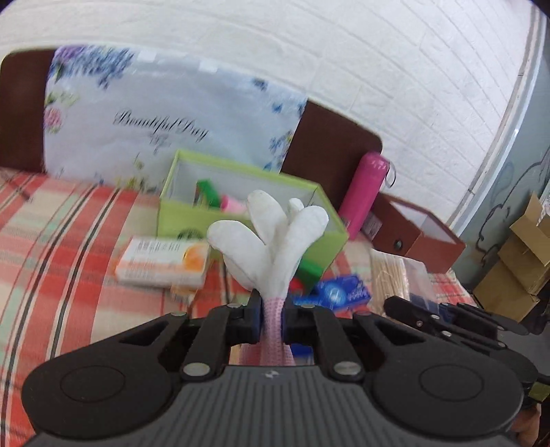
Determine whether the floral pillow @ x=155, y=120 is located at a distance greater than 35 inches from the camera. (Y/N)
N.
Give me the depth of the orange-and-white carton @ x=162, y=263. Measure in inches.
I'd estimate 11.0 inches.
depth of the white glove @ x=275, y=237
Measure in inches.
The white glove @ x=275, y=237 sits about 6.4 inches away.
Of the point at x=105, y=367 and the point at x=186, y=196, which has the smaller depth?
The point at x=105, y=367, by the look of it.
